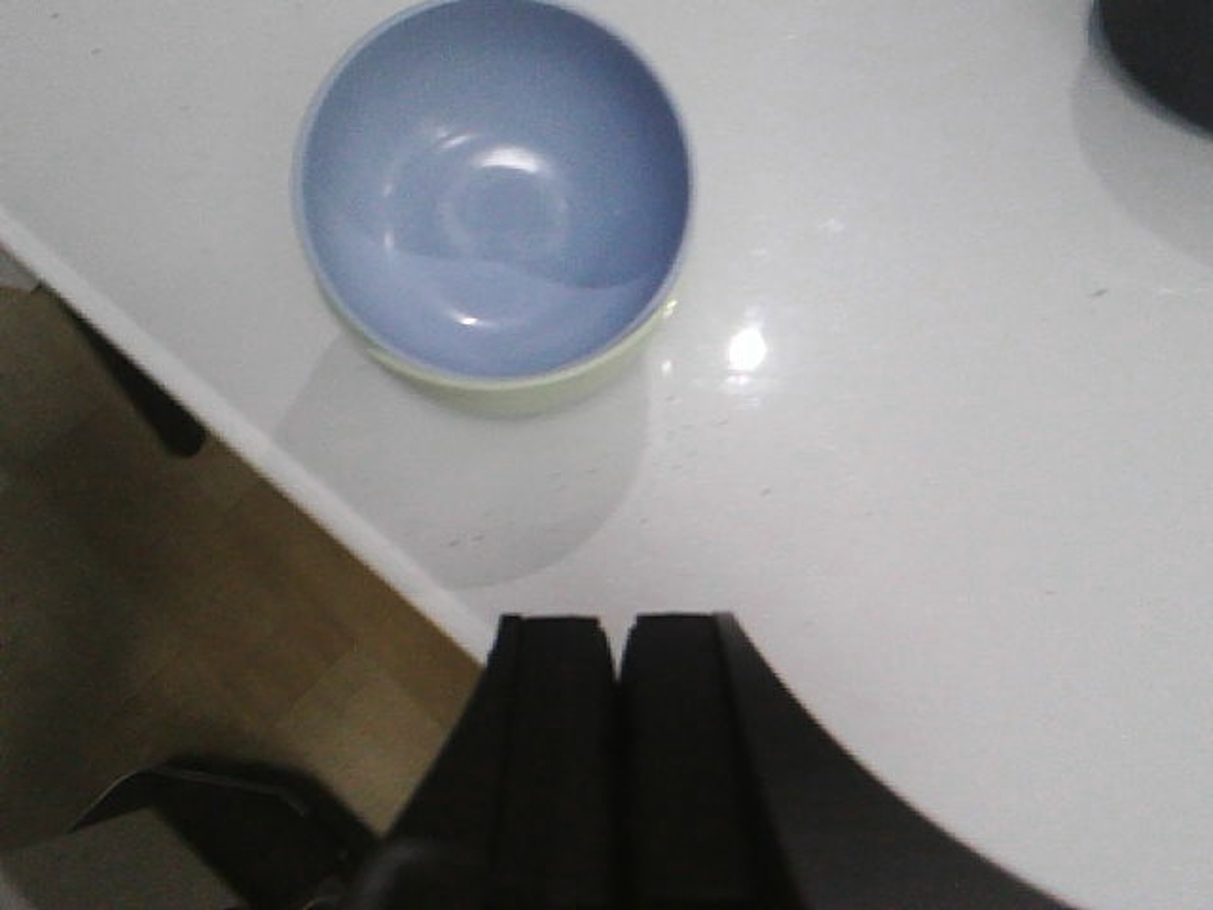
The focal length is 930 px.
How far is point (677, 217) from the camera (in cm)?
32.9
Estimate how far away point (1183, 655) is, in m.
0.32
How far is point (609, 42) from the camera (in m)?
0.32
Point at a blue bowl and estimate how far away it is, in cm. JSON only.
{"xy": [495, 165], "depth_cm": 37.0}
